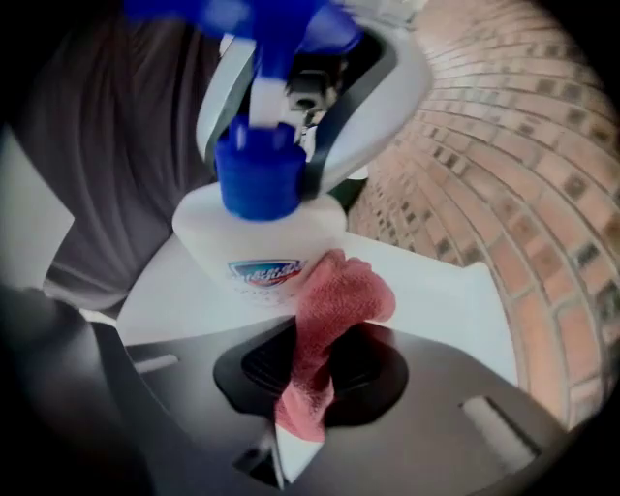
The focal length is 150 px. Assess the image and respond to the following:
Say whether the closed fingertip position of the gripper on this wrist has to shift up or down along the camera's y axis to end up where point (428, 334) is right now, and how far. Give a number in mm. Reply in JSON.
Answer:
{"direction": "down", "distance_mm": 65}

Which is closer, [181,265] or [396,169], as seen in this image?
[181,265]

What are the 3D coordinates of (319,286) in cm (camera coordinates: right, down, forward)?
(0.4, 2.5, 8.3)

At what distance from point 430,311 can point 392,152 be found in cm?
95.3

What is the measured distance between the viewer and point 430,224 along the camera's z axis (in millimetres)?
379

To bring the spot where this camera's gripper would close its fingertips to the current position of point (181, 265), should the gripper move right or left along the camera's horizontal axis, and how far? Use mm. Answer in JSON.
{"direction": "left", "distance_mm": 148}

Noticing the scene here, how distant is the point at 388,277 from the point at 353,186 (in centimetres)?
114.2

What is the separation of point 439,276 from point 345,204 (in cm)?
125.6

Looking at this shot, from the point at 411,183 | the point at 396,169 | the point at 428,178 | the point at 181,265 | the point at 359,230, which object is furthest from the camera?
the point at 359,230

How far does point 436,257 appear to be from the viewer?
0.330 m

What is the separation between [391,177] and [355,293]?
2.820 ft

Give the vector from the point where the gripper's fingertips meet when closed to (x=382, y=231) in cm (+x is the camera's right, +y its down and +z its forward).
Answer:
(36.2, -11.8, 59.3)

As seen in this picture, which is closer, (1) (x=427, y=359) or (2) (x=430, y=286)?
(1) (x=427, y=359)

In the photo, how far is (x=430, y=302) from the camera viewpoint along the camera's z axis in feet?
0.551

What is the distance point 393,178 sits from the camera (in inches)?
27.19

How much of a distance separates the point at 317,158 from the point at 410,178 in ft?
2.295

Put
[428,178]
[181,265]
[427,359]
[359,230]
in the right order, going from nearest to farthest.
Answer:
1. [427,359]
2. [181,265]
3. [428,178]
4. [359,230]

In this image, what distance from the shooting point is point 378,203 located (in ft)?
2.722

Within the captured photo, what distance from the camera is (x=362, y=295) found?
76 mm

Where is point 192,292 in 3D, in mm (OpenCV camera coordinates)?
(-131, 53, 129)

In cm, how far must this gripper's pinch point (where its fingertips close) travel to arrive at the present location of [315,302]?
3.4

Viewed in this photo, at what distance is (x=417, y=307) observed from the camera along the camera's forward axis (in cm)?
16.3

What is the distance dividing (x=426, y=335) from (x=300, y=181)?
225mm

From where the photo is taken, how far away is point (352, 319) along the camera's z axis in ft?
0.237

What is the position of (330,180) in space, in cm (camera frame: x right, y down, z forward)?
(0.6, -2.1, 4.6)

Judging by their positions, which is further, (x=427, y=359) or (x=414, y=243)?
(x=414, y=243)

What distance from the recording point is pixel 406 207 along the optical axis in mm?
533
